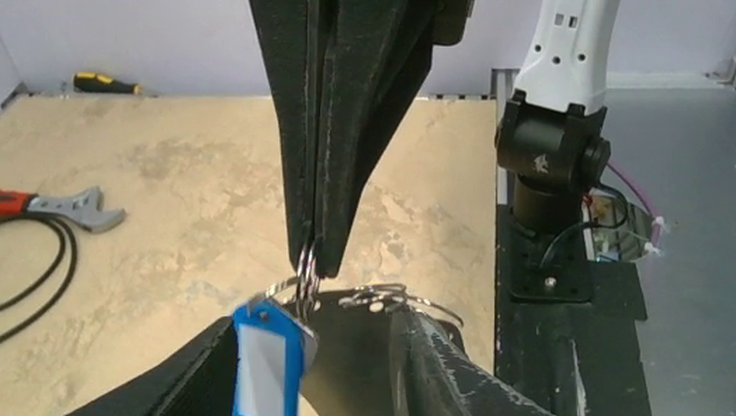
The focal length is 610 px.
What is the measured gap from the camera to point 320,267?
156 millimetres

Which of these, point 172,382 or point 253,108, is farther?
point 253,108

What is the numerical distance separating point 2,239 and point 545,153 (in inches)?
22.90

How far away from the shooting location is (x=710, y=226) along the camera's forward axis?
57.4 centimetres

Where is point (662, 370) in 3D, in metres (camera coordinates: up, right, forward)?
(-0.125, 0.227, 0.465)

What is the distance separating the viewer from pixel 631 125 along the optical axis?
0.702m

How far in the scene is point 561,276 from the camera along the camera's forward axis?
535mm

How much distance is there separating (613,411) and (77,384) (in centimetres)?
43.5

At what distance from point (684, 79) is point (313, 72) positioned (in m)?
0.756

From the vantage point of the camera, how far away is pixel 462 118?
75.6 centimetres

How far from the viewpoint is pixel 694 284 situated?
0.523 m

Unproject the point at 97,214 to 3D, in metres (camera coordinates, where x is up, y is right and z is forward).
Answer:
(-0.007, -0.299, 0.659)

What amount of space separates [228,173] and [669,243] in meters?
0.475

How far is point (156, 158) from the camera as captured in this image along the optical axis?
0.749 meters

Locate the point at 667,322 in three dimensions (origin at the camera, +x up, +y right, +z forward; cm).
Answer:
(-9.4, 24.7, 49.7)

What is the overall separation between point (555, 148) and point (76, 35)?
0.738 metres

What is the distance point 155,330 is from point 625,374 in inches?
15.81

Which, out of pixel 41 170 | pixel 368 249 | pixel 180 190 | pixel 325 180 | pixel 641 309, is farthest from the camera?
pixel 41 170

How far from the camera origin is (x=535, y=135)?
493 millimetres

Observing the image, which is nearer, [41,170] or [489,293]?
[489,293]

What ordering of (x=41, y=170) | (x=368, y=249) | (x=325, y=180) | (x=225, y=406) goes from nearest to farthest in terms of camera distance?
(x=225, y=406) < (x=325, y=180) < (x=368, y=249) < (x=41, y=170)

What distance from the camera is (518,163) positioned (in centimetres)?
51.1
